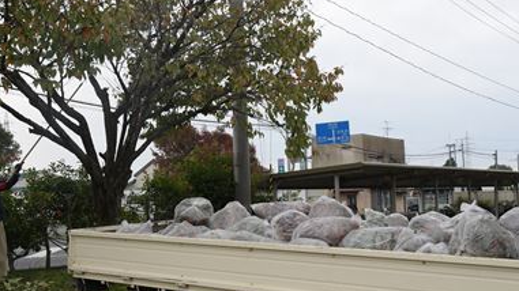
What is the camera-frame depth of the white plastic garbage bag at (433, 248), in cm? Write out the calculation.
Opposite edges: (417, 250), (449, 250)
Real size parallel to the image plane ≈ 22.4 cm
Size in the image = 449 − 417 = 32 px
Focal length ≈ 640 px
Depth = focal length × real size / size in the image = 640 × 22.4 / 32 = 448.0 cm
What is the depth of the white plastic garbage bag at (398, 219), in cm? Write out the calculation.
Opposite edges: (384, 220), (408, 221)
Real size parallel to the image plane ≈ 22.5 cm
Size in the image = √((408 − 384)² + (221 − 220)²) = 24 px
Depth = focal length × real size / size in the image = 640 × 22.5 / 24 = 600.0 cm
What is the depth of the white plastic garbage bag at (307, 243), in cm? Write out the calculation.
Opposite edges: (290, 241), (328, 244)
Real size parallel to the image plane ≈ 31.5 cm
Size in the image = √((328 − 290)² + (244 − 241)²) = 38 px
Depth = focal length × real size / size in the image = 640 × 31.5 / 38 = 530.5 cm
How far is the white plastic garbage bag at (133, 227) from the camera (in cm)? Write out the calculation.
Opposite edges: (118, 227), (153, 227)
Real size parallel to the image plane ≈ 38.0 cm
Size in the image = 153 − 118 = 35 px
Depth = focal length × real size / size in the image = 640 × 38.0 / 35 = 694.9 cm
